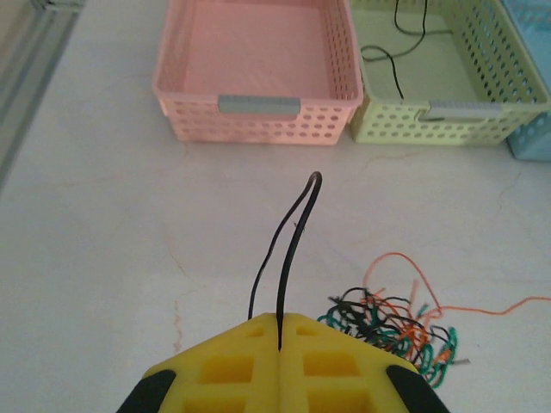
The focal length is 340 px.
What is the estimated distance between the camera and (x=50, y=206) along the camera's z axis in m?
0.35

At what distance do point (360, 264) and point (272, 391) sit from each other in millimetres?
302

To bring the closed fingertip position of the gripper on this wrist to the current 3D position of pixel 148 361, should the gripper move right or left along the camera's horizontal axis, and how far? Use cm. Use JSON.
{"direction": "left", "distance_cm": 11.1}

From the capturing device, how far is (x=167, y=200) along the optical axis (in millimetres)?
361

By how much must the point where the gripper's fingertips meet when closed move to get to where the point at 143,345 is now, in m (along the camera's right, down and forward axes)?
(-0.117, 0.087, 0.200)

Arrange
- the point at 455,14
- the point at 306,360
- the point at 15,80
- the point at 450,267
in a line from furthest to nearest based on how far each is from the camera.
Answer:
1. the point at 455,14
2. the point at 15,80
3. the point at 450,267
4. the point at 306,360

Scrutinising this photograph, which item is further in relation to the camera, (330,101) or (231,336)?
(330,101)

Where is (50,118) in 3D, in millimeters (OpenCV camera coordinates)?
(-267, -104, 396)

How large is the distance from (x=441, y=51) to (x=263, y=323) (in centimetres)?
56.2

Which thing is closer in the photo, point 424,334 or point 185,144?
point 424,334

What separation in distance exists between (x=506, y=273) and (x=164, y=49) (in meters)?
0.43

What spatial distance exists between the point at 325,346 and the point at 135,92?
0.44 metres

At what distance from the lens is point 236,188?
1.230 feet

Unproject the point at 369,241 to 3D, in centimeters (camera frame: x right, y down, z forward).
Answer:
(9.9, 3.7, 35.8)

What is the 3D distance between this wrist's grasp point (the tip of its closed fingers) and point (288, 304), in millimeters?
235

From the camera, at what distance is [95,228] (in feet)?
1.11

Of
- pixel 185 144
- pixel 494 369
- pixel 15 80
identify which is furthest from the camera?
pixel 15 80

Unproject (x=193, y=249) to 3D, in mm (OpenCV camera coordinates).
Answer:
(-82, 44, 338)

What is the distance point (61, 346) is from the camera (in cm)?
28.8

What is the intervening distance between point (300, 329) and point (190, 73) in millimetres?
432

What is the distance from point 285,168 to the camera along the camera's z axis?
0.39m

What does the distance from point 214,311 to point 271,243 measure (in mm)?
86

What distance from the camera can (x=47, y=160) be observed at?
371 millimetres

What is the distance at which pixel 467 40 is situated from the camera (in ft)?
1.63

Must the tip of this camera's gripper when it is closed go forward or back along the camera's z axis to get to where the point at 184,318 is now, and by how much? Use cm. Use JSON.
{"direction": "forward", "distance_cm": 21.4}

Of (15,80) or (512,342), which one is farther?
(15,80)

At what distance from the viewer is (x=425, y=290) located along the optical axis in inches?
13.32
